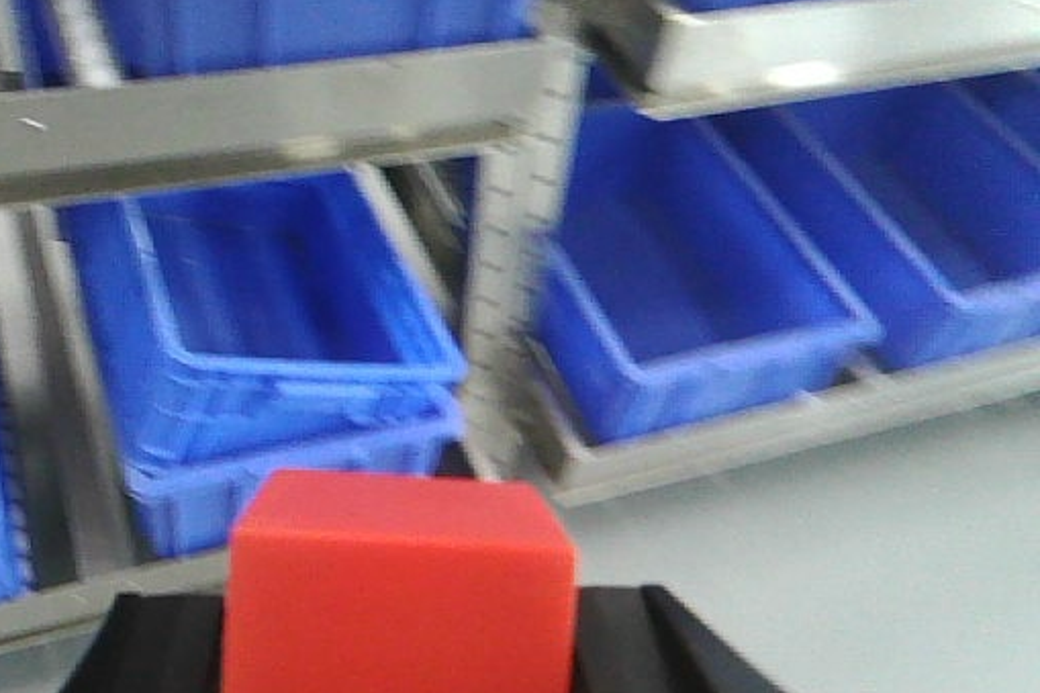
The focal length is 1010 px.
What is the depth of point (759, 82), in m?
0.989
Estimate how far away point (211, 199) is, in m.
1.285
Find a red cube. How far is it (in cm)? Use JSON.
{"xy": [401, 610], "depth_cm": 9.8}
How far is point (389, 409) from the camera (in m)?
1.027
